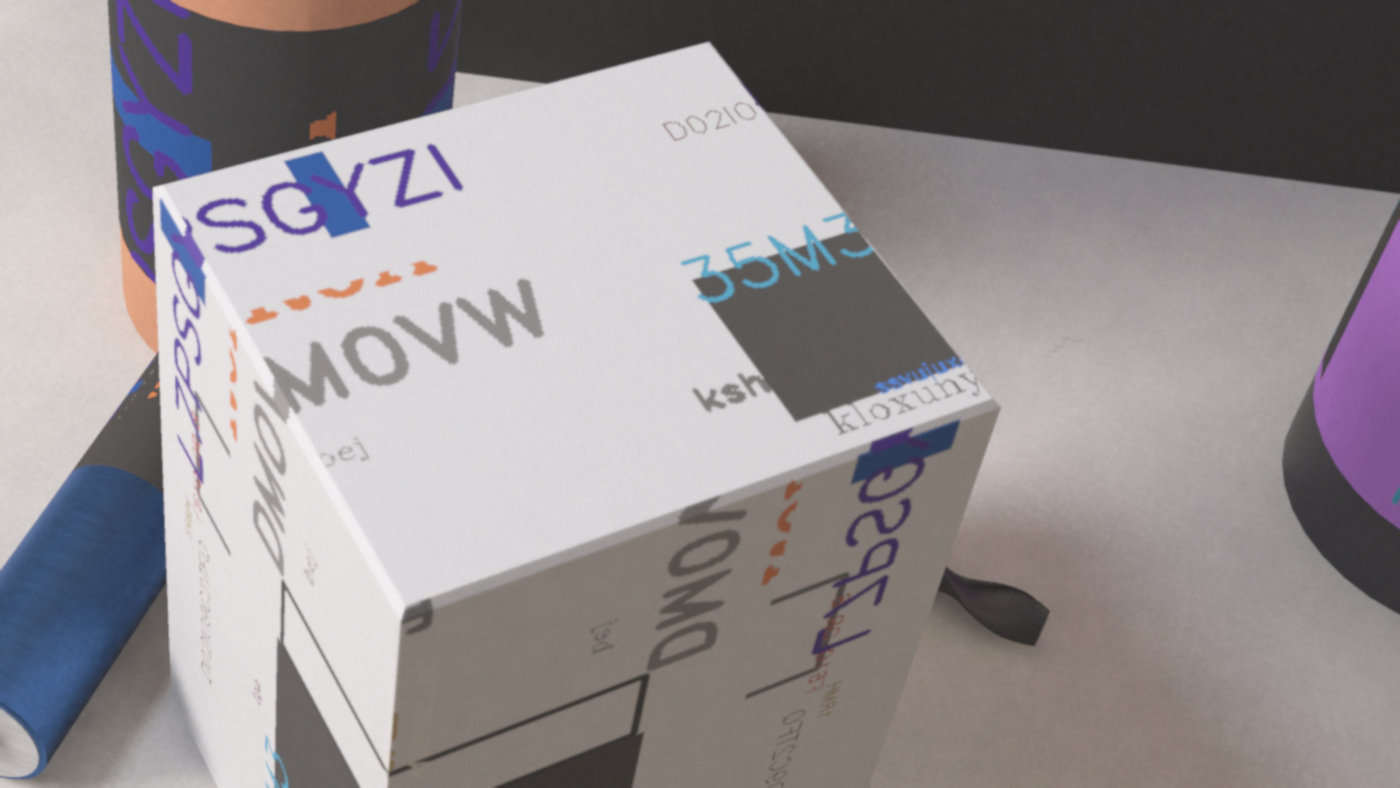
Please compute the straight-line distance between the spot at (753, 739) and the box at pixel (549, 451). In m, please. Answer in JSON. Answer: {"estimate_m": 0.055}
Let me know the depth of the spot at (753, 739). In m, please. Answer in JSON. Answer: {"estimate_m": 0.269}
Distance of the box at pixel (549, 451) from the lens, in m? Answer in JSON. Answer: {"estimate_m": 0.230}
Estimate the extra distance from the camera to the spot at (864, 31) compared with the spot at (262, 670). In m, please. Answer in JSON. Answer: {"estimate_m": 0.127}
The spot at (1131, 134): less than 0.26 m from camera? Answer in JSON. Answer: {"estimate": false}
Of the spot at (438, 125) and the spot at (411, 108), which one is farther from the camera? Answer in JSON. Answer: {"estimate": "spot at (411, 108)"}
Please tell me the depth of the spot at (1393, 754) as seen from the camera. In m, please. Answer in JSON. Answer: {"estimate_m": 0.334}
